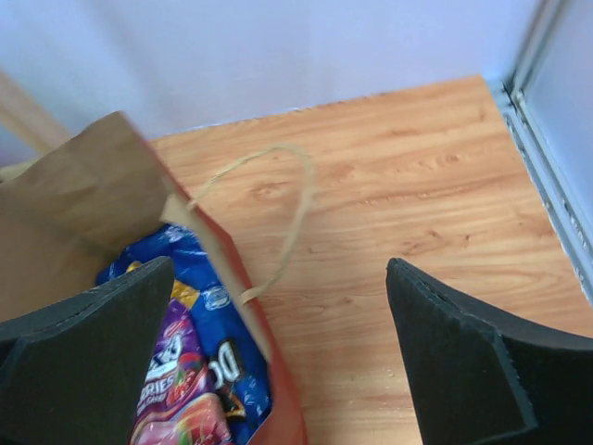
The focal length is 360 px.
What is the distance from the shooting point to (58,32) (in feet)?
1.532

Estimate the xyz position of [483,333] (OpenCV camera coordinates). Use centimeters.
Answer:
(4.0, 2.4, 7.6)

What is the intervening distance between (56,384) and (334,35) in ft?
1.721

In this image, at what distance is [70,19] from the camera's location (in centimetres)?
45.3

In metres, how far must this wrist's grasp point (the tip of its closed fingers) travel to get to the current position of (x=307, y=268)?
0.328

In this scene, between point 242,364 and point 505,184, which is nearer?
point 242,364

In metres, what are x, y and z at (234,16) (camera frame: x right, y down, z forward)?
(-0.077, -0.265, 0.466)

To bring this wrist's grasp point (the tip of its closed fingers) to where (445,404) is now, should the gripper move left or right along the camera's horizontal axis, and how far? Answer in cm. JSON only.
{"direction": "right", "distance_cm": 4.6}

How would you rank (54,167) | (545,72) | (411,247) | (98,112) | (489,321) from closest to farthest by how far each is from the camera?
1. (489,321)
2. (54,167)
3. (411,247)
4. (545,72)
5. (98,112)

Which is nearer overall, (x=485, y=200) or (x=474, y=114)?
(x=485, y=200)

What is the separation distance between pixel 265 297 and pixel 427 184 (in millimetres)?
267

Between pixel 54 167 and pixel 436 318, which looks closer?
pixel 436 318

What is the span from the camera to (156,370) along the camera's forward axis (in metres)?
0.339

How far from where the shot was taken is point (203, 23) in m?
0.471

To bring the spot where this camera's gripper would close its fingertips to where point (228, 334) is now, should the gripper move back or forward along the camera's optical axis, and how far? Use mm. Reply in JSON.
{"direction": "forward", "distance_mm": 175}

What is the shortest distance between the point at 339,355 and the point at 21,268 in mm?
326

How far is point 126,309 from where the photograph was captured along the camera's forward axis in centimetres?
10.9

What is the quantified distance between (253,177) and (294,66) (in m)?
0.177

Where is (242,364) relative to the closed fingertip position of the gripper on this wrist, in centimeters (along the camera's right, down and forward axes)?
(-3.7, 10.3, 15.5)

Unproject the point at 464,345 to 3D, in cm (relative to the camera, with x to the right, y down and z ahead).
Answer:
(4.0, 2.9, 8.4)

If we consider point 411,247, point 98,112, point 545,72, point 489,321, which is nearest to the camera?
point 489,321

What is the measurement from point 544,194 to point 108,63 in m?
0.625

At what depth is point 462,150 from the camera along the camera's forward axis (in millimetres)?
510

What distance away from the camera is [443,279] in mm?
433

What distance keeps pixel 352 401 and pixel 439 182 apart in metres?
0.304

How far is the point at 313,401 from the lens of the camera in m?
0.398

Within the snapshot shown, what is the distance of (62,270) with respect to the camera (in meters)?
0.347
